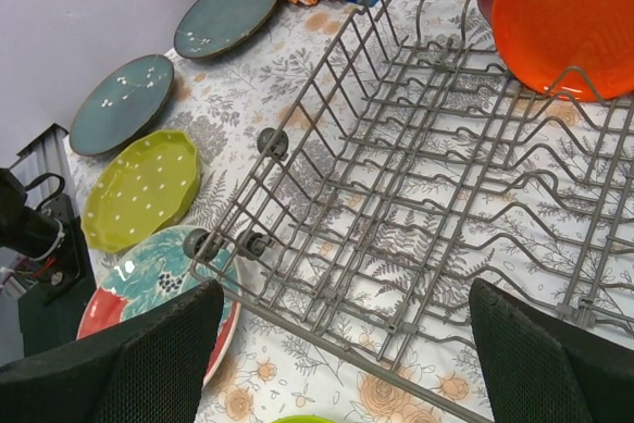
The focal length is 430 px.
Turning the image 90 degrees clockwise, in which half would the orange plate seen at <614, 22> land, bottom or top?
=> bottom
Suppose you trimmed away the left half of the picture. Would most of the red-teal floral plate seen at <150, 274> remain?
=> no
